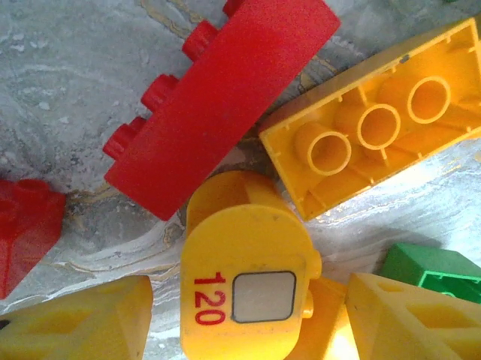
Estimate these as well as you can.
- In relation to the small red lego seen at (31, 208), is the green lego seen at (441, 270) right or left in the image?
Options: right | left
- right
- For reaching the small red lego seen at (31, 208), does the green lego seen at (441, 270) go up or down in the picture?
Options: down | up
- up
